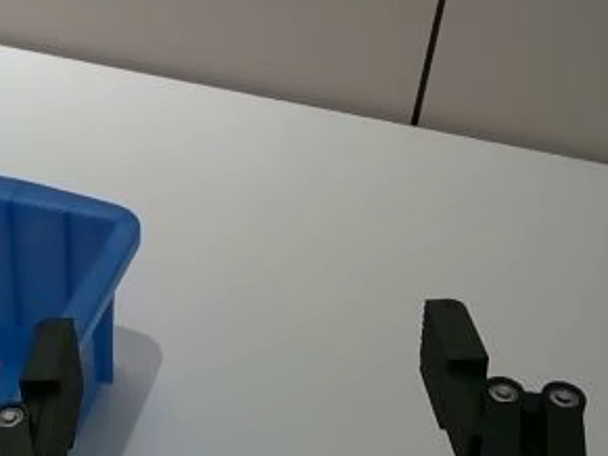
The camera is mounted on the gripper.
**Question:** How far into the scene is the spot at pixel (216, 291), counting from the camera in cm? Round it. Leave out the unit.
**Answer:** 39

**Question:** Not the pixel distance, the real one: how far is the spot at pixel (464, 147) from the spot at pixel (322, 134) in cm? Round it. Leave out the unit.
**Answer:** 9

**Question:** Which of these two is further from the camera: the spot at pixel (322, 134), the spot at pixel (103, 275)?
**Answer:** spot at pixel (322, 134)

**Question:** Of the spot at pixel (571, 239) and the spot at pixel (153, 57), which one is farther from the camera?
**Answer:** spot at pixel (153, 57)

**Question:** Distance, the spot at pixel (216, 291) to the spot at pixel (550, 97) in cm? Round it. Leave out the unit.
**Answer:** 25

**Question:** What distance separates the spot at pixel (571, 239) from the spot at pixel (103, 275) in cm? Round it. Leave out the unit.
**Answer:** 27

